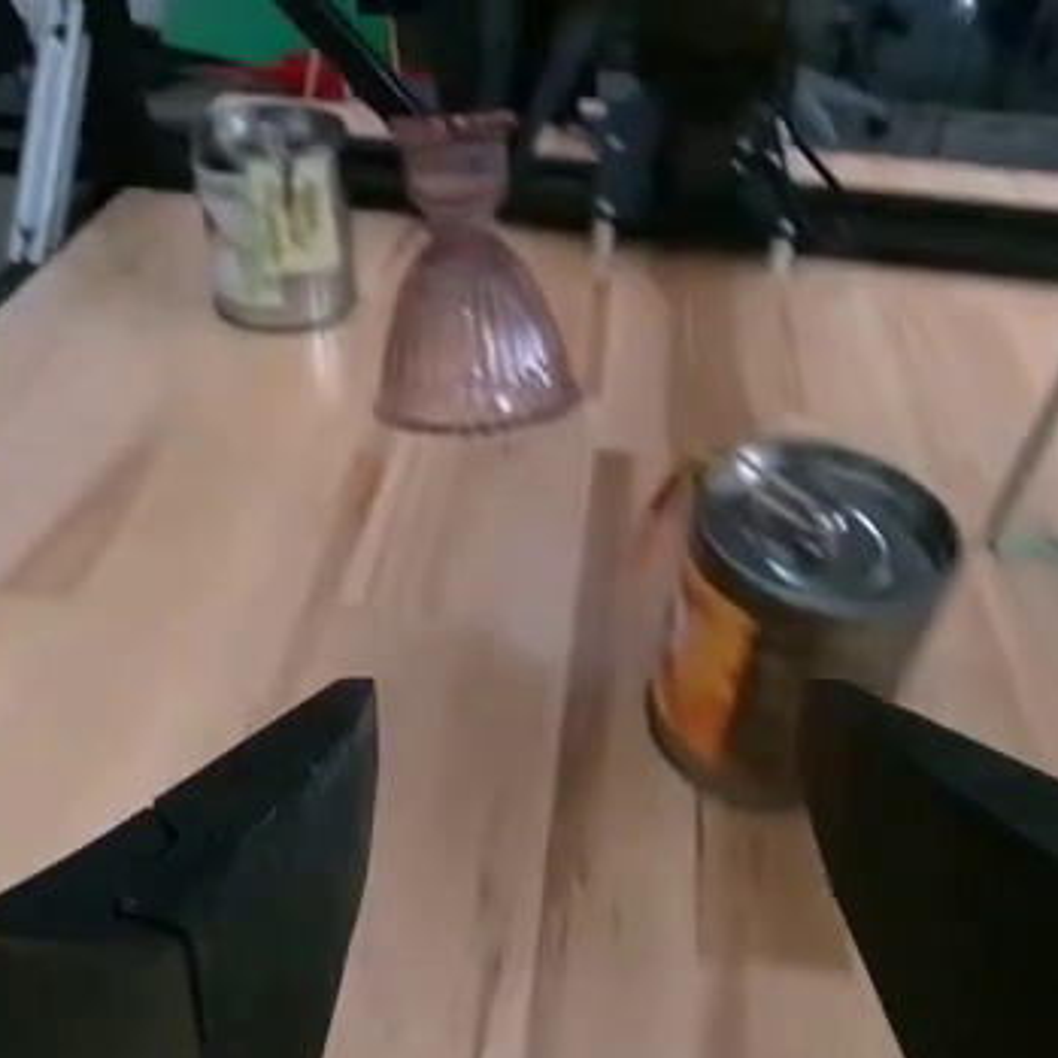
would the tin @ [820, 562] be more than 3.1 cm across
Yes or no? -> Yes.
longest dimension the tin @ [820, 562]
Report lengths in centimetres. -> 11.0 cm.
